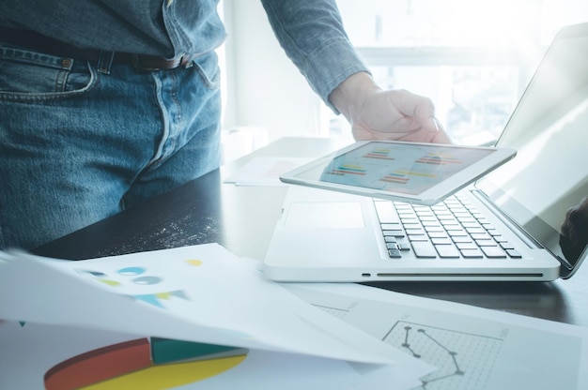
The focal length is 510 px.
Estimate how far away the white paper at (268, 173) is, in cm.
93.0
